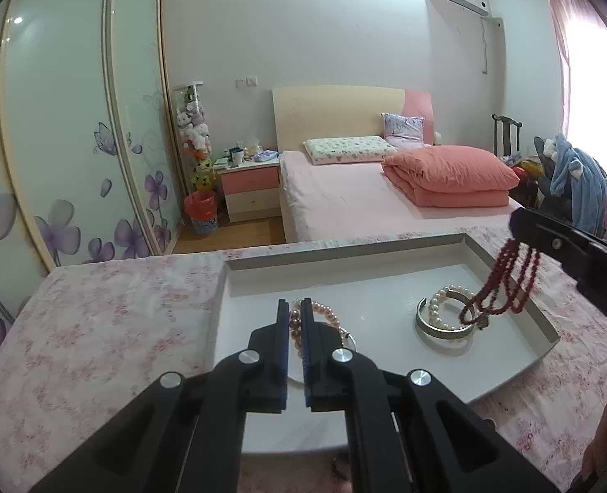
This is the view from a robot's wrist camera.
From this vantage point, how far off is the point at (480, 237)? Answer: Approximately 0.35m.
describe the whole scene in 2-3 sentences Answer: Black gripper arms reach over a white tray with a grey rim, set on a table with a pink and white floral covering, and beaded jewelry and a metal bangle are in the tray. A dark red beaded strand hangs from the gripper at the right. Behind the table is a bedroom with a pink bed, a bedside cabinet and a wardrobe with purple flowers on its doors.
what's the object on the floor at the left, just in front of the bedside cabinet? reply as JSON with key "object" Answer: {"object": "trash bin"}
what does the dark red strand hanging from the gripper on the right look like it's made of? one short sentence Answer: It looks like it's made of small, dark red beads strung together.
